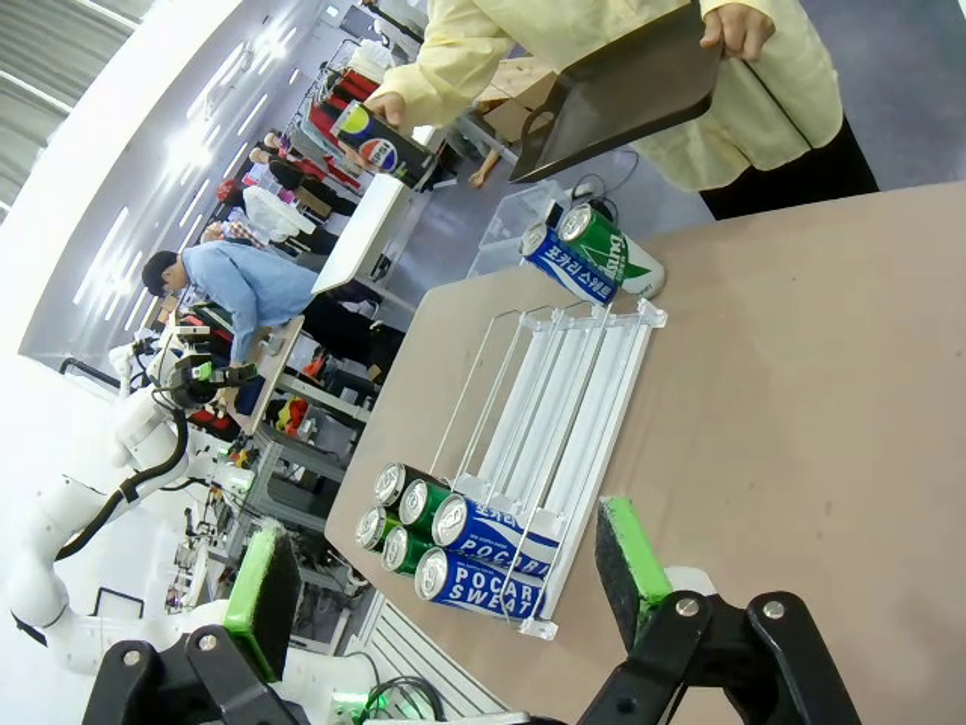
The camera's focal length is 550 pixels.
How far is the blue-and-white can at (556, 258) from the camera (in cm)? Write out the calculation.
Real span ≈ 13.5 cm
Opposite edges: (526, 233), (608, 302)
Span in the image = sqrt((608 - 526)^2 + (302 - 233)^2) = 107 px
Depth = focal length * real span / span in the image = 550 * 13.5 / 107 = 69.4 cm
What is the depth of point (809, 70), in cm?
51.9
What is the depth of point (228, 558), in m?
2.555
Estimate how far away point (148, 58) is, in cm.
317.8
